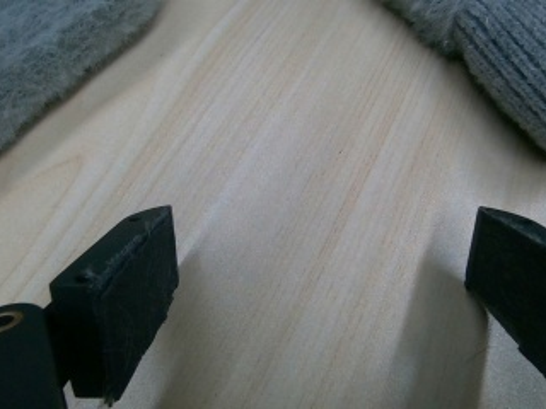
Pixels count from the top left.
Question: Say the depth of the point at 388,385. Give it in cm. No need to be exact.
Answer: 9 cm

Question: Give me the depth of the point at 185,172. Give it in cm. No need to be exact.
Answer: 12 cm

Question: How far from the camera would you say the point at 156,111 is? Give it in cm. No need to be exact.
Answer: 14 cm

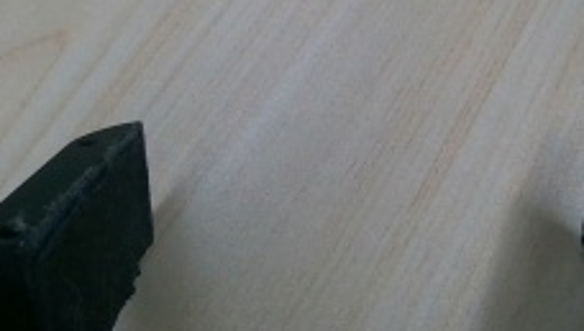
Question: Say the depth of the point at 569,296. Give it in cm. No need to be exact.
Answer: 10 cm

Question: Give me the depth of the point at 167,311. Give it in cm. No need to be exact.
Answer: 10 cm

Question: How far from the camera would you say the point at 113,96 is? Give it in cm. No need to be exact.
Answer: 12 cm

